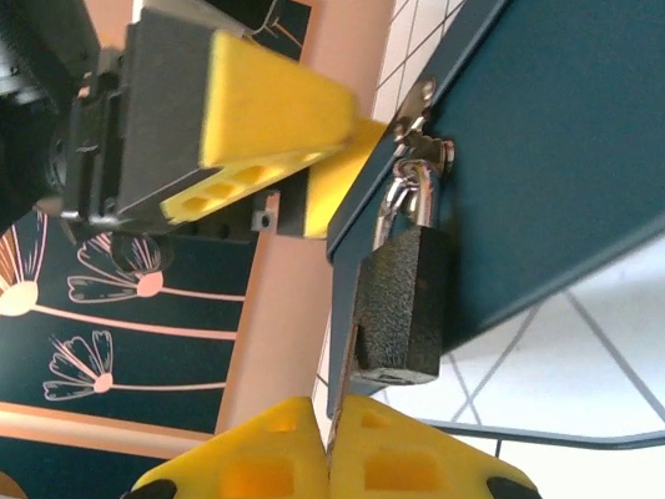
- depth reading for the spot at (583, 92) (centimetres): 7.4
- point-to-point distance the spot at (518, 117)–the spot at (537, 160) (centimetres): 1.1
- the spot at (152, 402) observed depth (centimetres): 67.8
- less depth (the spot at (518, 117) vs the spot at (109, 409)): spot at (518, 117)
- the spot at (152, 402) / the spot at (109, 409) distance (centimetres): 5.8
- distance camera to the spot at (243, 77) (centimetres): 12.0
